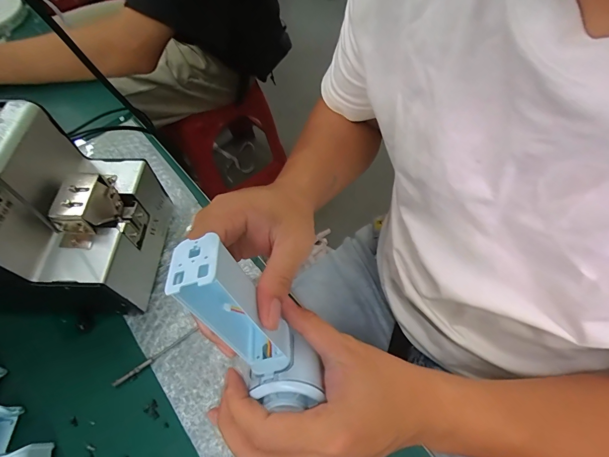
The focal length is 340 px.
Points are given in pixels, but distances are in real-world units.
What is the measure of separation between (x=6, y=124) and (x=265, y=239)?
209 mm

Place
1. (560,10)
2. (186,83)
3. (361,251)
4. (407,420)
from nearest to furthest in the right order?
(560,10), (407,420), (361,251), (186,83)

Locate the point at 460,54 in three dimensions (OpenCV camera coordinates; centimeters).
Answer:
(9.9, -11.0, 21.9)

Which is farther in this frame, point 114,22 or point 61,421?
point 114,22

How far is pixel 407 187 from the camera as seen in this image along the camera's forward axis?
32.8cm

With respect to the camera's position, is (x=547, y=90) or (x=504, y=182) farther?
(x=504, y=182)

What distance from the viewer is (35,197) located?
11.76 inches

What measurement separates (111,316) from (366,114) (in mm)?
322

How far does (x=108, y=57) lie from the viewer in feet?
1.623

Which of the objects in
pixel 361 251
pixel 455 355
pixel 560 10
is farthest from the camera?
pixel 361 251

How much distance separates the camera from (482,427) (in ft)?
0.751

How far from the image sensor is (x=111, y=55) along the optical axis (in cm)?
49.4

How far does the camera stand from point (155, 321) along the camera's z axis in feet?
1.036

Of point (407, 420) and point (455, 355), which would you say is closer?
point (407, 420)

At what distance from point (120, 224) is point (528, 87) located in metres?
0.300

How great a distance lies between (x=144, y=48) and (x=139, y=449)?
1.656 ft

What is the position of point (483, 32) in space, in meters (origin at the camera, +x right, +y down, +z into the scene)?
(0.105, -0.115, 0.202)

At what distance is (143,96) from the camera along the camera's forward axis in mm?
812

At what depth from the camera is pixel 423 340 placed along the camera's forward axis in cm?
37.9

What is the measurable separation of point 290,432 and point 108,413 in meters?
0.183

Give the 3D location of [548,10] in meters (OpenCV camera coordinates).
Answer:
(0.118, -0.105, 0.166)

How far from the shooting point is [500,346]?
32.6 cm

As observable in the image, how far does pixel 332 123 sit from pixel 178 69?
1.959 feet
